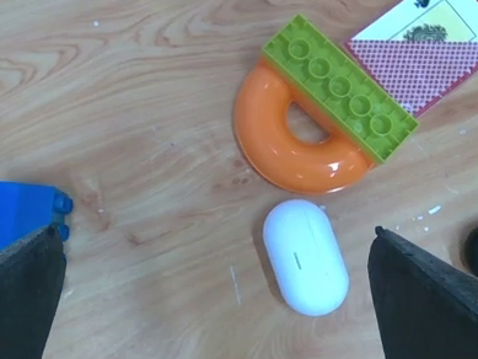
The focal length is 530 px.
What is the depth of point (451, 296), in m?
0.101
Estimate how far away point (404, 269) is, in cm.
12.2
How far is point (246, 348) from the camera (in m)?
0.310
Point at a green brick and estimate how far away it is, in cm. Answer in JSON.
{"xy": [317, 67], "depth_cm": 31.3}
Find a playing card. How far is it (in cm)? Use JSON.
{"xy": [438, 36], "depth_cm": 32.5}
